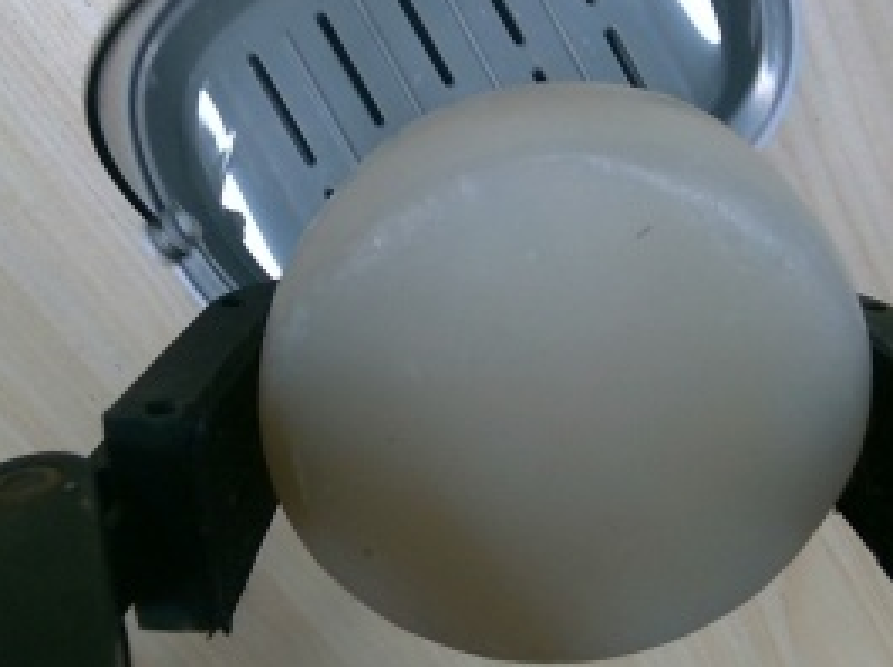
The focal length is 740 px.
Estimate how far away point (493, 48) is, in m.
0.177
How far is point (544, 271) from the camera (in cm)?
6.8
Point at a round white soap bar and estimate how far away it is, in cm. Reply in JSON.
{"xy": [564, 368], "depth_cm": 7.0}
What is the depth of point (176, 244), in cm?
18.7
